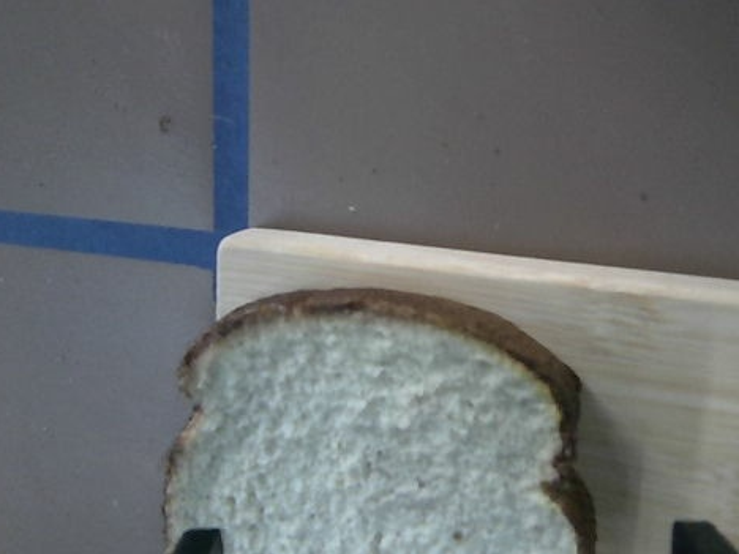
Question: Tell me whether the spot at pixel [229, 142] is closer to the camera than the spot at pixel [703, 207]. Reply YES or NO.
Answer: NO

Question: camera to the spot at pixel [629, 490] distance pls
Round it. Reply in plain English.
Answer: 16 cm, roughly.

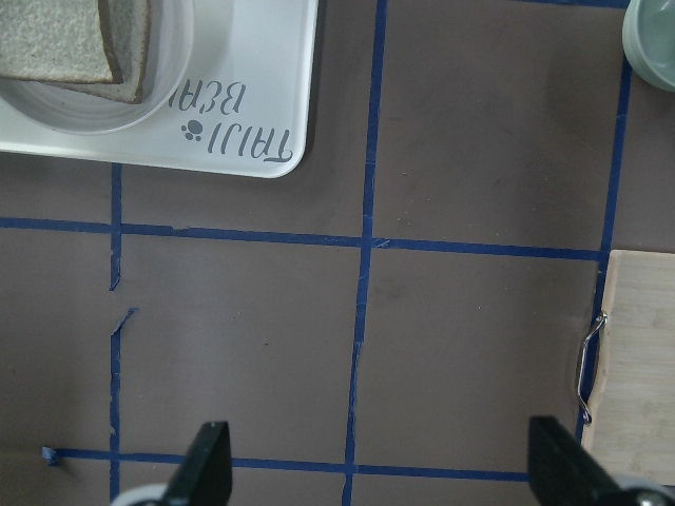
Question: camera to the spot at pixel [130, 101] distance pls
Round it. Reply in plain English.
Answer: 45 cm, roughly.

